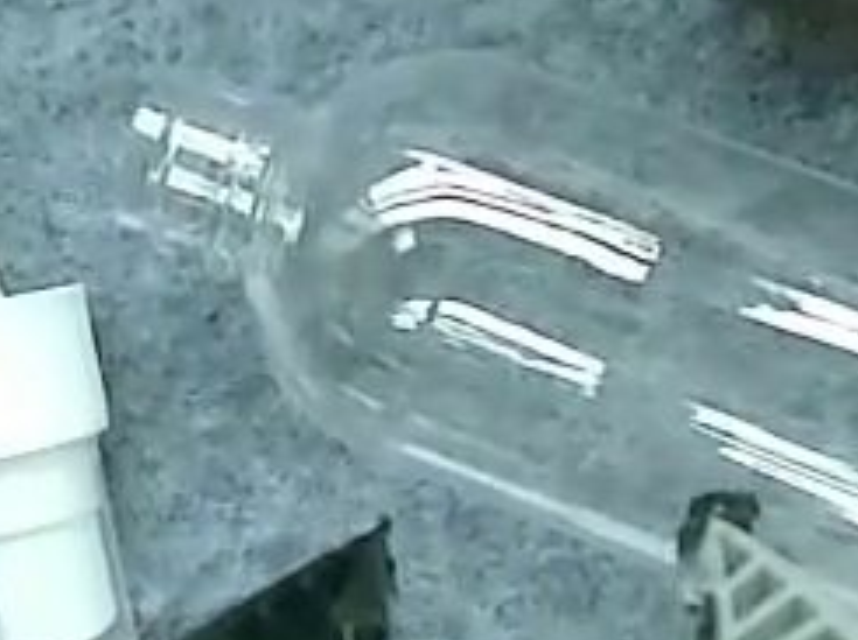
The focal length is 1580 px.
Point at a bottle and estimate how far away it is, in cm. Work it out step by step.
Pixel: (572, 302)
Edges: (626, 549), (781, 163)
Size in pixels = √((781 − 626)² + (549 − 163)²) = 416 px
Real size ≈ 4.6 cm
Distance from the camera = focal length × real size / size in pixels = 1580 × 4.6 / 416 = 17.5 cm
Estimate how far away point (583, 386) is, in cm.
17.5
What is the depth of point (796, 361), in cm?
17.2
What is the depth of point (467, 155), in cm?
17.5
